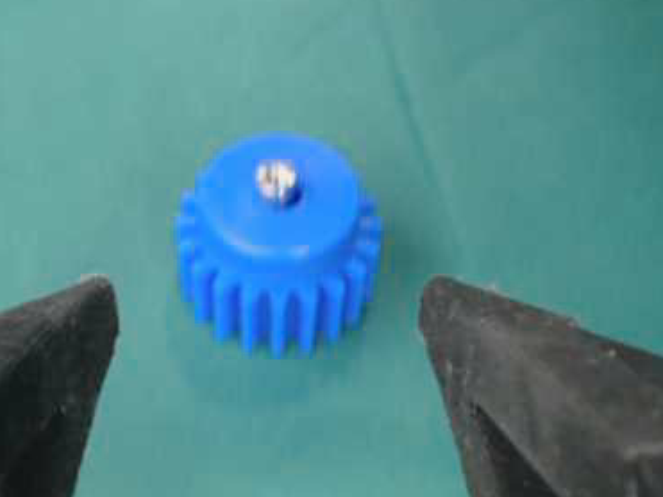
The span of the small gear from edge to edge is 64mm.
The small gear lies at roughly 346mm from the camera.
